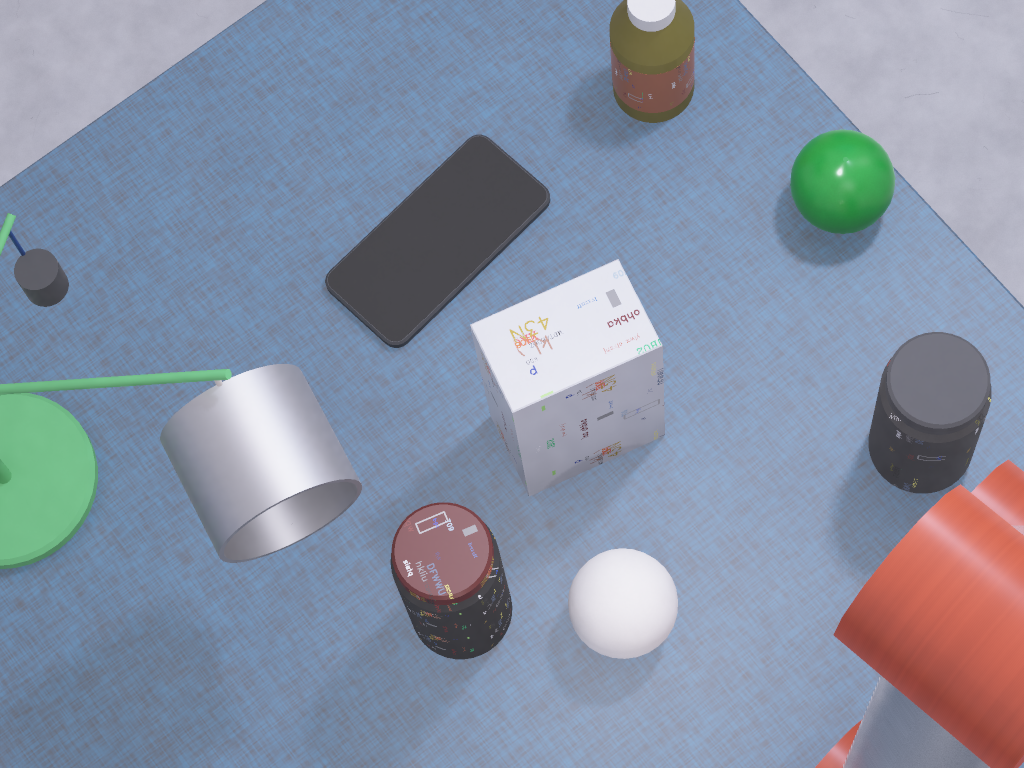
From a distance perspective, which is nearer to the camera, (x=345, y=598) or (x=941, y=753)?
(x=941, y=753)

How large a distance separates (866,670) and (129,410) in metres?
0.498

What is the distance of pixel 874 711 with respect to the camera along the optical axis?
3.615 feet

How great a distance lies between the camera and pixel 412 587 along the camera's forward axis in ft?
4.599

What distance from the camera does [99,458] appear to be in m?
1.589

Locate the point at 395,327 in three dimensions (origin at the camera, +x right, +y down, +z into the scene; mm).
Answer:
(-75, -36, 1598)

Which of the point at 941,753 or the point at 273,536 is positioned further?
the point at 273,536

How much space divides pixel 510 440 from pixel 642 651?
15.1cm

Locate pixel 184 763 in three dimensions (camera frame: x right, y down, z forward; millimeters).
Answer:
(-201, 233, 1517)

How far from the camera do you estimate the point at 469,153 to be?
5.370 ft

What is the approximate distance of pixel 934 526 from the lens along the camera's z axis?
38.17 inches

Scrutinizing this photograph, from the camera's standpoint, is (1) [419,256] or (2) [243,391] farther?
(1) [419,256]

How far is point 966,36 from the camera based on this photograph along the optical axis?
8.093ft

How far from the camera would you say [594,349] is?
55.90 inches

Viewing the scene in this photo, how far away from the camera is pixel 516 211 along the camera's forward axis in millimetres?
1620

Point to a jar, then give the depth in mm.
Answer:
(451,580), 1402 mm

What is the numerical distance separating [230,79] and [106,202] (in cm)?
12.0

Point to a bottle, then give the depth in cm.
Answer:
[652, 58], 156.4 cm

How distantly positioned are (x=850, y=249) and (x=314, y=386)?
0.358 metres
